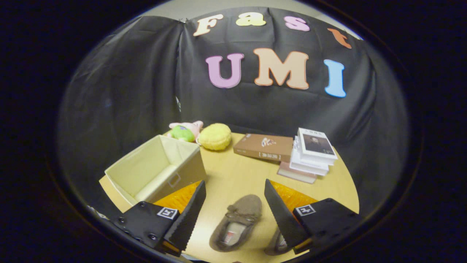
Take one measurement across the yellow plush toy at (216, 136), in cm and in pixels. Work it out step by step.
Physical span ~ 14.9 cm
Edges: (202, 130), (229, 143)
Apparent span = sqrt((229 - 202)**2 + (143 - 130)**2) = 30 px
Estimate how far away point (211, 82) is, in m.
0.85
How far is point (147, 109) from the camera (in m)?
0.68
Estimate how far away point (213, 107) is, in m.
0.94
